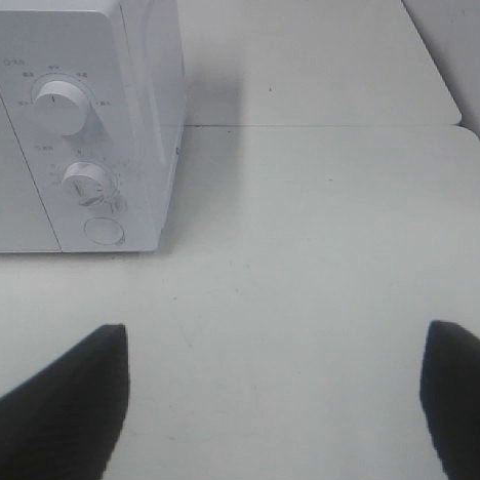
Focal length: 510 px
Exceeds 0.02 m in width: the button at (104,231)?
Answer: Yes.
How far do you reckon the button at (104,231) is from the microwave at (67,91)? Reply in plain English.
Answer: About 0.153 m apart.
